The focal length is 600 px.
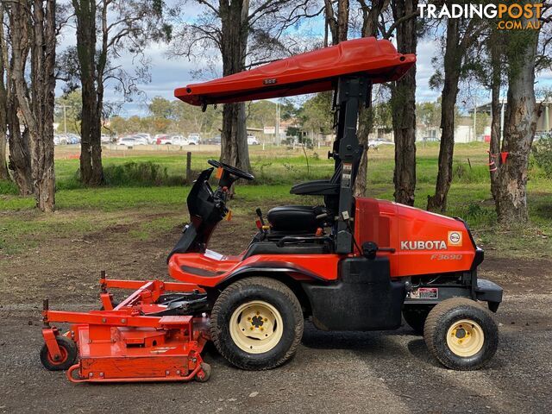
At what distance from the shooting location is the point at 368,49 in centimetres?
476

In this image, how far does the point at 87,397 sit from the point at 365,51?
3.34 meters

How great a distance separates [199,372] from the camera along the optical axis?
457 cm

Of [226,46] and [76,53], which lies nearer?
[226,46]

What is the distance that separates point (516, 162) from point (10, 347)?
9916mm

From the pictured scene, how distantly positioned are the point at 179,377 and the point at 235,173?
1.79 metres

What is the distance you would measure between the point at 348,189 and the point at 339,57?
41.4 inches

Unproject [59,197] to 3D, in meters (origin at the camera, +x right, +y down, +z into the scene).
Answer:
(-7.25, -0.33, 20.20)

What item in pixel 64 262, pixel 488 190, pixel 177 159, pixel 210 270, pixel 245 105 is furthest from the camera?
pixel 177 159

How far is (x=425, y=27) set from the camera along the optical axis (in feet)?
57.9

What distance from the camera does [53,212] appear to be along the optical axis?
51.6ft

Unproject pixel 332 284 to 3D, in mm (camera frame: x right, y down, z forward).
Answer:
(458, 625, 4895)

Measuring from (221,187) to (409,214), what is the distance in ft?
5.38

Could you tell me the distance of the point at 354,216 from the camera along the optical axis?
495 cm

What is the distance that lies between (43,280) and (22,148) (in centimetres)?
1503

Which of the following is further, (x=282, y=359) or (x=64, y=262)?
(x=64, y=262)

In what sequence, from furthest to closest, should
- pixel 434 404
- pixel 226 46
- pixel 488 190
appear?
pixel 488 190
pixel 226 46
pixel 434 404

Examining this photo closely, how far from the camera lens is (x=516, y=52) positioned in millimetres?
11070

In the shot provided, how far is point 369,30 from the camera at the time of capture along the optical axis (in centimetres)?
1324

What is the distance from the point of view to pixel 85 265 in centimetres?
924

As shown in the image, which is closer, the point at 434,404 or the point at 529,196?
the point at 434,404

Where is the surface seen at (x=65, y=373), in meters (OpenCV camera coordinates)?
(-1.65, 1.31, 4.76)

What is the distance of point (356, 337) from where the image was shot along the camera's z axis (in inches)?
226
